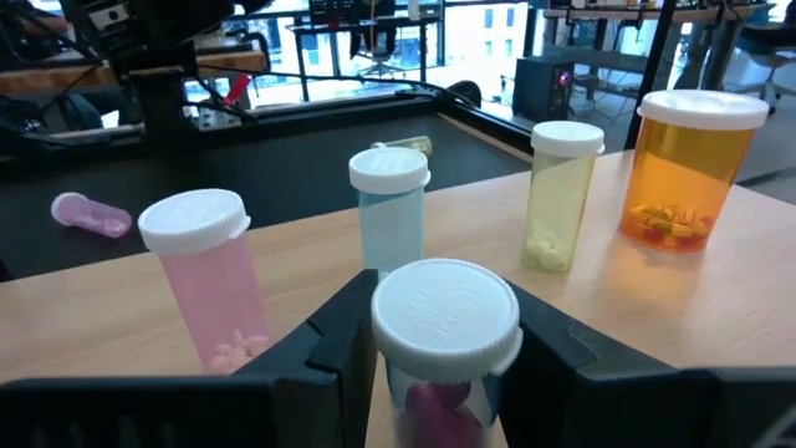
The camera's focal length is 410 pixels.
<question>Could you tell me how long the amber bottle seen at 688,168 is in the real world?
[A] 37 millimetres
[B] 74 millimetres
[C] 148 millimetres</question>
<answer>[B]</answer>
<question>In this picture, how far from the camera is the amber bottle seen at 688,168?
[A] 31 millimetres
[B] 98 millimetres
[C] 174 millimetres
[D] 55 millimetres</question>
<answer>[C]</answer>
